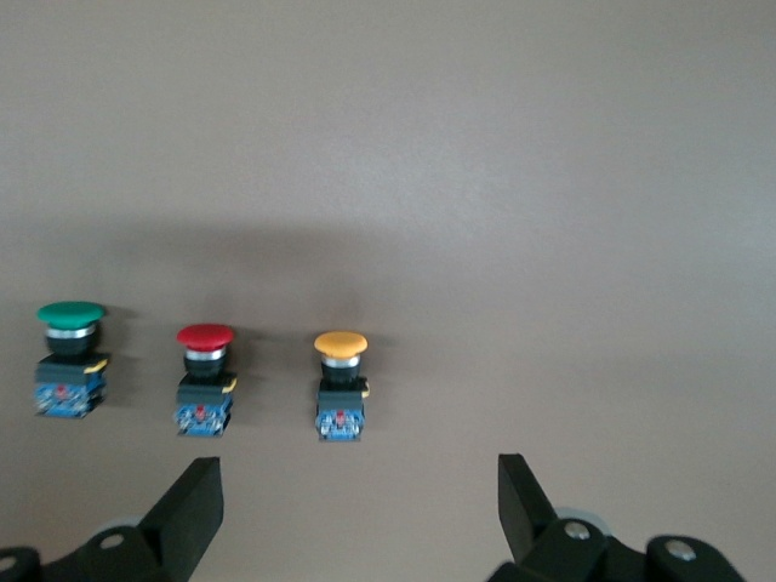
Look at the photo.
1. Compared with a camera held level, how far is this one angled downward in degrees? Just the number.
79
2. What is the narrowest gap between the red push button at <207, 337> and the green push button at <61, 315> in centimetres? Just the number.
5.9
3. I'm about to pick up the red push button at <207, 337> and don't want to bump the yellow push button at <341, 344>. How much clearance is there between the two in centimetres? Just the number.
6.0
